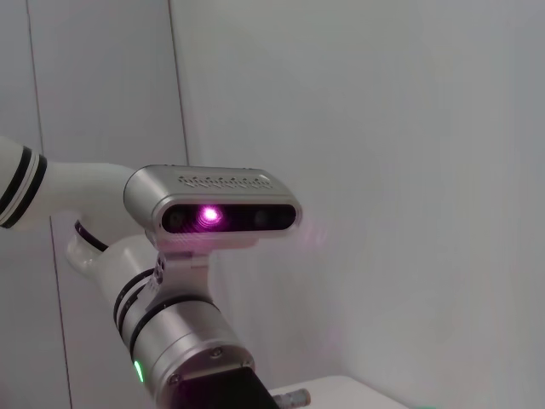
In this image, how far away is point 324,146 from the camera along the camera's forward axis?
0.74 meters

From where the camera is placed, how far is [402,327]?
65.5 centimetres

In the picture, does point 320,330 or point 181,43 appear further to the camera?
point 181,43

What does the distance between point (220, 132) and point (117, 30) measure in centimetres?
30.9

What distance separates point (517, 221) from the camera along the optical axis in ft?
1.65

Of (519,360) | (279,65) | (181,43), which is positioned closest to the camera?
(519,360)

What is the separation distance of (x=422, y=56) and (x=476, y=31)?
0.07 metres

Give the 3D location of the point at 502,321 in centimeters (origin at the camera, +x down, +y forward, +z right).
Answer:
(11.8, 52.9, 22.8)

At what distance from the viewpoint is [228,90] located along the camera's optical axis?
95.9 cm

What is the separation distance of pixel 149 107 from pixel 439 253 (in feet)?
2.39

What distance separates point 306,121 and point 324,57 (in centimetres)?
9.9

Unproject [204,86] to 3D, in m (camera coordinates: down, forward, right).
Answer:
(-0.240, 1.042, -0.148)

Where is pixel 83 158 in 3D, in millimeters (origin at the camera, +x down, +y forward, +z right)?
(-94, 1022, -384)

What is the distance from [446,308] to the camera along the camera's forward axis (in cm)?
59.0

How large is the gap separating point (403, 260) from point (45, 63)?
2.533ft

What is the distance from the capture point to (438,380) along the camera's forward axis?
61.2 centimetres

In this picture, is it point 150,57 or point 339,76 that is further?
point 150,57

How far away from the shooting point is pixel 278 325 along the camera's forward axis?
36.09 inches

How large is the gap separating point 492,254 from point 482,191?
6.5cm

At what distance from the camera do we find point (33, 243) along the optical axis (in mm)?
965

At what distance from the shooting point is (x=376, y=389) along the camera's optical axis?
2.327 feet

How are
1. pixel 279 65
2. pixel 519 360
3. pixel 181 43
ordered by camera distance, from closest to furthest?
pixel 519 360
pixel 279 65
pixel 181 43

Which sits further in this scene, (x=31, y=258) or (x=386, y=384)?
(x=31, y=258)
